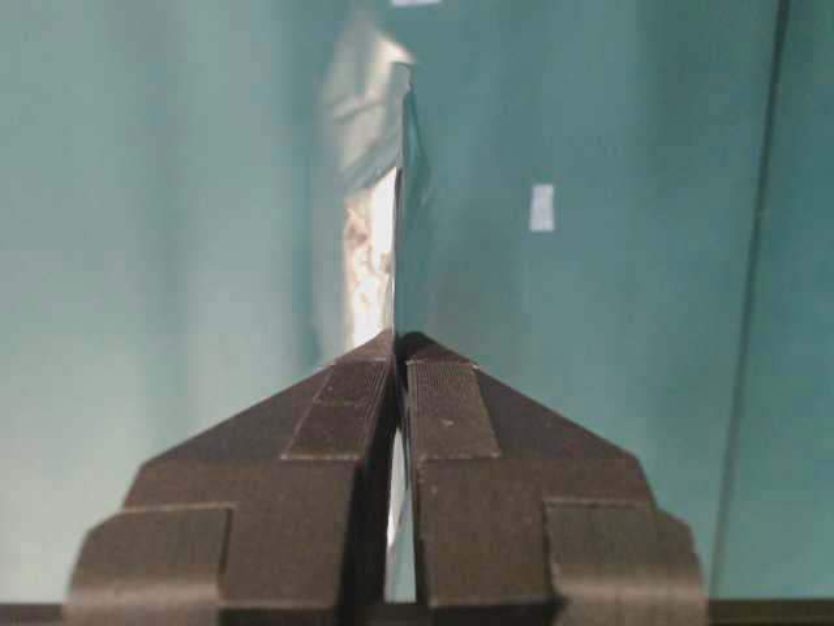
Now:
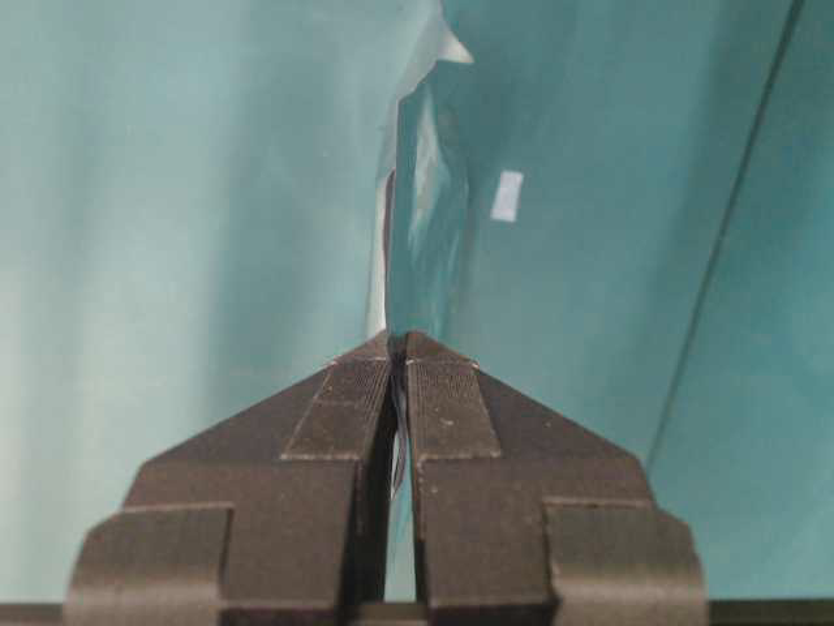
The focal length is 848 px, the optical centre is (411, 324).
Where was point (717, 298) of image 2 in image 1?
[766, 278]
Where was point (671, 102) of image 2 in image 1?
[684, 98]
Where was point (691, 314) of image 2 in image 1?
[743, 298]
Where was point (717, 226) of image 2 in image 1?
[752, 208]
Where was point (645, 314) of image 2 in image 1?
[696, 303]
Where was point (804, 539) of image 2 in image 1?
out of view
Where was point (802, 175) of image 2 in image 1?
[831, 147]
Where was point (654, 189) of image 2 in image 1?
[683, 182]
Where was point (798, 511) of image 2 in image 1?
out of view
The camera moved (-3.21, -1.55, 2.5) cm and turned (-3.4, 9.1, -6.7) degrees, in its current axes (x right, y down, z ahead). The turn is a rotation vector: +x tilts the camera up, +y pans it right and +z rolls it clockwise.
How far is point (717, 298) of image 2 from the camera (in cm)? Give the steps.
In image 1: (766, 278)
Lens distortion: small
With the camera's turn undone = (766, 278) rotated by (3.4, -9.1, 6.7) degrees = (623, 263)
Shift in x = 623 - 717 = -94 px
Pixels from centre = 623 - 411 = 212 px
Depth = (focal length * move right - pixels from centre * move ahead) / shift = (848 * (-3.21) - 212 * 2.5) / (-94) = (-2722.08 - 530) / (-94) = -3252.08 / (-94) = 34.6 cm
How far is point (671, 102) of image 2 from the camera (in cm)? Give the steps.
In image 1: (684, 98)
Lens distortion: small
With the camera's turn undone = (684, 98) rotated by (3.4, -9.1, 6.7) degrees = (571, 79)
Shift in x = 571 - 671 = -100 px
Pixels from centre = 571 - 411 = 160 px
Depth = (focal length * move right - pixels from centre * move ahead) / shift = (848 * (-3.21) - 160 * 2.5) / (-100) = (-2722.08 - 400) / (-100) = -3122.08 / (-100) = 31.2 cm
